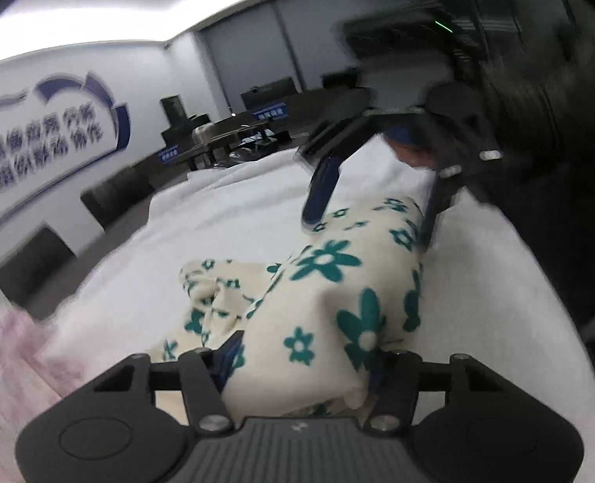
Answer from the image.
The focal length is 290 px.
- the white towel-covered table located at column 222, row 229 depth estimate: 0.37 m
- depth at the surface at column 264, row 375: 0.09 m
- extra depth of the surface at column 166, row 134 over the surface at column 362, row 48: 2.53 m
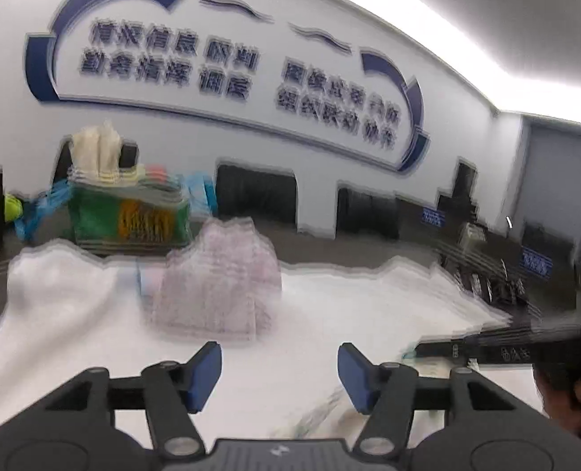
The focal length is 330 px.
- the surface at column 497, row 223 depth estimate: 3.65 m
- depth at the surface at column 199, row 292: 0.41 m
- extra depth of the surface at column 91, row 211 over the white cloth-covered table located at column 58, row 328: 0.29 m
